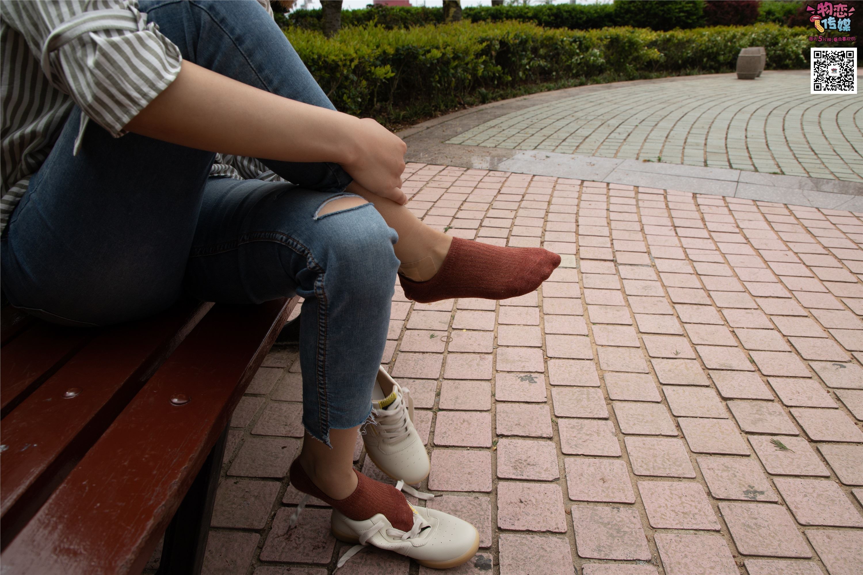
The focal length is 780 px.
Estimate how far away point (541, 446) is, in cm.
126.2
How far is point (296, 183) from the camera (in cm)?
93.5
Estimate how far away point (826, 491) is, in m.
1.17
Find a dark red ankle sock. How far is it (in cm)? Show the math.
Position in the image: (483, 272)
Edges: (402, 285), (559, 260)
Size in the image = sqrt((559 - 402)^2 + (285 - 260)^2) = 159 px
Real size: about 22.4 cm
Depth = focal length * real size / size in the image = 780 * 22.4 / 159 = 109.9 cm
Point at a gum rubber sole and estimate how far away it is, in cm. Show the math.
Position in the image: (421, 562)
Edges: (333, 536), (473, 555)
Size in the image = sqrt((473 - 333)^2 + (555 - 536)^2) = 141 px
Real size: about 18.7 cm
Depth = focal length * real size / size in the image = 780 * 18.7 / 141 = 103.4 cm
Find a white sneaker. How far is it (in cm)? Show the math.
Position in the image: (415, 542)
Edges: (332, 530), (479, 542)
Size in the image = sqrt((479 - 332)^2 + (542 - 530)^2) = 147 px
Real size: about 19.5 cm
Depth = focal length * real size / size in the image = 780 * 19.5 / 147 = 103.5 cm
